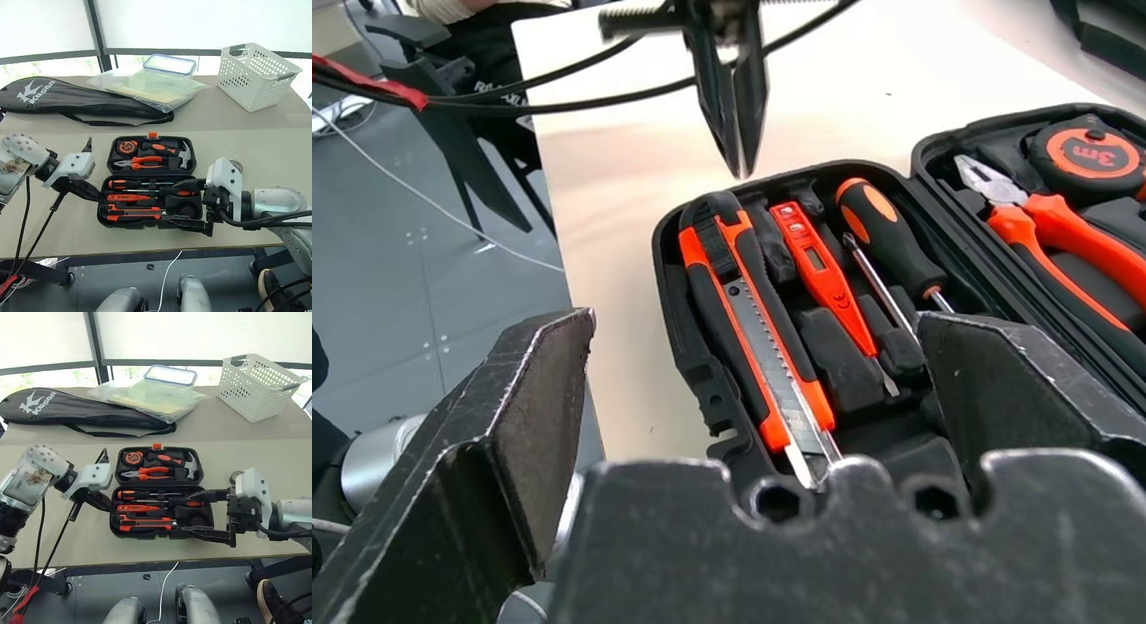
How far off is the knife at (760, 354) from the tester at (826, 280)? (Unit: inches)
2 inches
Which one is less deep in the scene, the knife at (760, 354) or the screwdriver at (892, 240)?
The knife
The tester at (826, 280) — depth? (Unit: inches)
10 inches
Looking at this photo, what's the depth of the spot at pixel (332, 565)? (Unit: inches)
2 inches
What's the extra depth of the spot at pixel (884, 149) beyond the spot at pixel (706, 412)? (Unit: inches)
6 inches
Give the depth of the spot at pixel (768, 474) relative to the camera. (Unit: inches)
7 inches
What's the depth of the spot at pixel (1093, 274) in this frame? (Unit: inches)
9 inches
